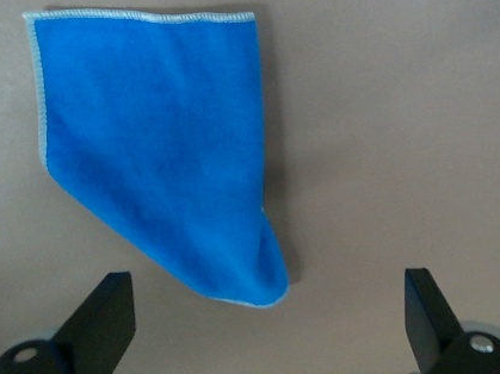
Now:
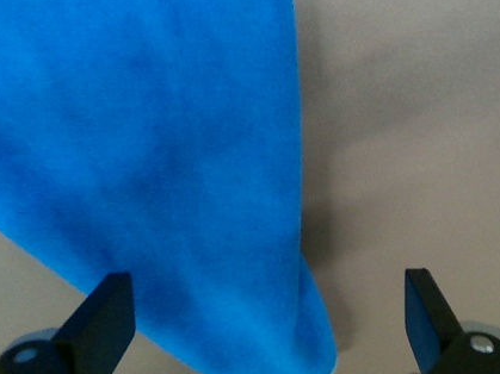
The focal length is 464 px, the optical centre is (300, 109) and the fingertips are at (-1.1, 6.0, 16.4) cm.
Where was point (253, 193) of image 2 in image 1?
[232, 174]
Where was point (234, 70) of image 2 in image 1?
[221, 96]
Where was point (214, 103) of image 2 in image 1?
[208, 115]
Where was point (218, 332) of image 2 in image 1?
[209, 264]
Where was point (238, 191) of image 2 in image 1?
[222, 172]
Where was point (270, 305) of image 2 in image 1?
[241, 245]
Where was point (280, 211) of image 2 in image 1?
[248, 185]
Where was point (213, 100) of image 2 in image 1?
[208, 113]
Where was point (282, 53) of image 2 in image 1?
[250, 88]
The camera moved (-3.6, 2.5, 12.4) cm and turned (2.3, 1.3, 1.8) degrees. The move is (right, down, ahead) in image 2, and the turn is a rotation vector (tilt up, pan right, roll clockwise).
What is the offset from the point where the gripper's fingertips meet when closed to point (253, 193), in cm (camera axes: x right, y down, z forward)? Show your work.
Match in image 1: (232, 174)
Lens distortion: small
Corrected for the turn = (232, 174) rotated by (-2.3, -1.3, -1.8) degrees = (223, 196)
Parallax in x = 223 - 253 = -30 px
Pixels from centre = 223 - 300 = -77 px
Depth = (focal length · move right - pixels from centre · move ahead) / parallax = (464 · (-3.6) - (-77) · 12.4) / (-30) = (-1670.4 - (-954.8)) / (-30) = -715.6 / (-30) = 23.9 cm
Right of the camera = (x - centre x) · depth / focal length = (253 - 300) · 23.9 / 464 = -2.4 cm
Down from the camera = (y - centre y) · depth / focal length = (193 - 109) · 23.9 / 464 = 4.3 cm
Offset = (right, down, depth) - fingertips = (-2.4, 4.3, 23.9) - (-1.1, 6.0, 16.4) = (-1.3, -1.7, 7.5) cm
Would closing now pinch that exact spot? no
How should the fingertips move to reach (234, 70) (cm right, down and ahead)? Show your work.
Match in image 1: (221, 96)
Lens distortion: small
Corrected for the turn = (221, 96) rotated by (-2.3, -1.3, -1.8) degrees = (210, 117)
Parallax in y = 117 - 70 = 47 px
Pixels from centre = 117 - 109 = 8 px
Depth = (focal length · move down - pixels from centre · move ahead) / parallax = (464 · 2.5 - 8 · 12.4) / 47 = (1160 - 99.2) / 47 = 1060.8 / 47 = 22.6 cm
Right of the camera = (x - centre x) · depth / focal length = (234 - 300) · 22.6 / 464 = -3.2 cm
Down from the camera = (y - centre y) · depth / focal length = (70 - 109) · 22.6 / 464 = -1.9 cm
Offset = (right, down, depth) - fingertips = (-3.2, -1.9, 22.6) - (-1.1, 6.0, 16.4) = (-2.1, -7.9, 6.2) cm
Would closing now pinch that exact spot? no
